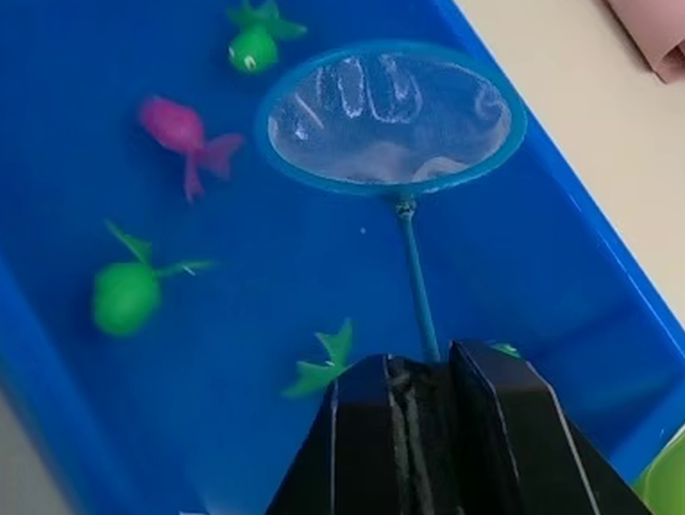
<question>From this vantage point, how far off is the point at (142,274)?
A: 0.983 m
B: 0.215 m
C: 0.460 m
D: 2.099 m</question>
<answer>B: 0.215 m</answer>
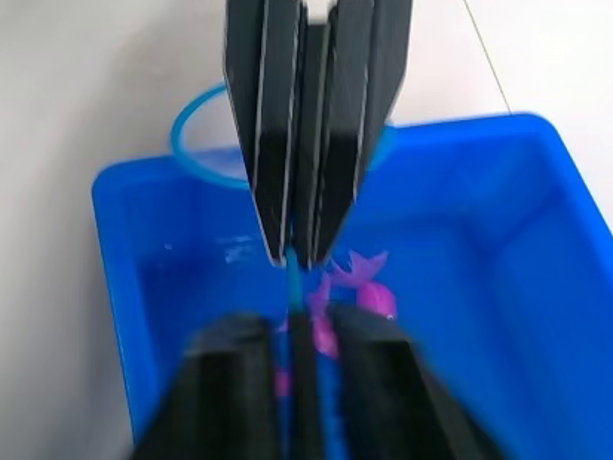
<question>From this vantage point, how far off is the point at (137,362)?
A: 0.962 m
B: 0.550 m
C: 0.315 m
D: 0.180 m</question>
<answer>D: 0.180 m</answer>
